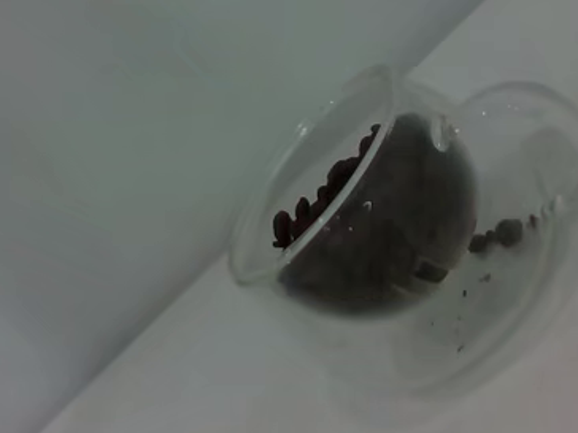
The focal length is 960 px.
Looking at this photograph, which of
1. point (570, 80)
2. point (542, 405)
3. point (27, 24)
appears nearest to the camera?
point (542, 405)

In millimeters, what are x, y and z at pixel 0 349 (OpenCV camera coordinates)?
(-213, 99, 706)

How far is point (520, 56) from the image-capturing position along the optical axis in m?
0.463

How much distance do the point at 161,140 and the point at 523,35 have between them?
9.03 inches

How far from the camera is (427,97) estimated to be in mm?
505

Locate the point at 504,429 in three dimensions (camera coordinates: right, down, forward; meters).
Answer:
(0.073, 0.072, 0.341)

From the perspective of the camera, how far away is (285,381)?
1.567 feet

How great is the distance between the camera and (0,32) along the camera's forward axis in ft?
1.834

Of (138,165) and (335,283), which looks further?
(138,165)

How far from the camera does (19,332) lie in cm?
69.4

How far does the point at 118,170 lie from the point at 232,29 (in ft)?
0.414

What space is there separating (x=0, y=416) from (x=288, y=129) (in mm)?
349

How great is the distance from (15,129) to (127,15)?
0.114 m

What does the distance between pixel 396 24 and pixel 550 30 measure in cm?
10.1

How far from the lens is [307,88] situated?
55.9 centimetres

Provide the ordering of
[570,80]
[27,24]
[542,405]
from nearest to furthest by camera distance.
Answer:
[542,405] → [570,80] → [27,24]

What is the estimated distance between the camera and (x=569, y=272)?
0.357 metres

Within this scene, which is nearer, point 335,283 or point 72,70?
point 335,283

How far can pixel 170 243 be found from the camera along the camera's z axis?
0.634 metres

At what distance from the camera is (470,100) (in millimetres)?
472

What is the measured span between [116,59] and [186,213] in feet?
0.372

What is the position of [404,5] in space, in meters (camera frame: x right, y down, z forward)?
(0.063, -0.115, 0.525)

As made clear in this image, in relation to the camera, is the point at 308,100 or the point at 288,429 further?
the point at 308,100
